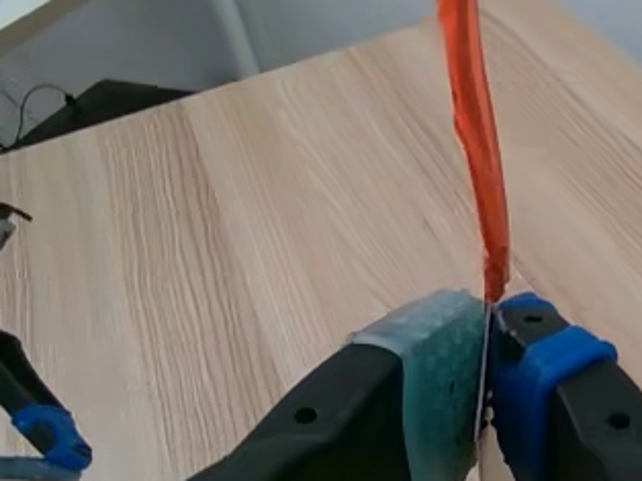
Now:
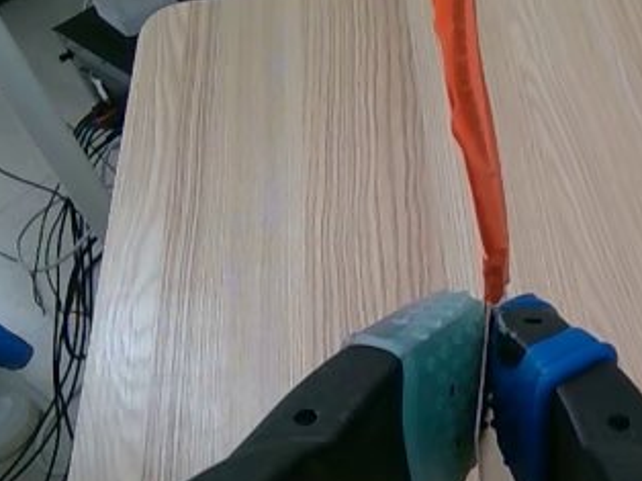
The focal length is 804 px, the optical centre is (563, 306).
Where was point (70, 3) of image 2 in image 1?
out of view
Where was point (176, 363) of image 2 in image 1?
hidden
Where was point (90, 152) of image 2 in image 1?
out of view
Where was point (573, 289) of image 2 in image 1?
[354, 279]
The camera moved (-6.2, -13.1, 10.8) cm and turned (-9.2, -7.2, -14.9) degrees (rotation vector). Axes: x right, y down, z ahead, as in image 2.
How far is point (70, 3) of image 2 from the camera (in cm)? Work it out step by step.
In image 1: out of view, so can't triangulate
Depth ≈ 192.3 cm
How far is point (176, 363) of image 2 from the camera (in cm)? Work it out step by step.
In image 1: hidden, so can't triangulate
Depth ≈ 44.2 cm
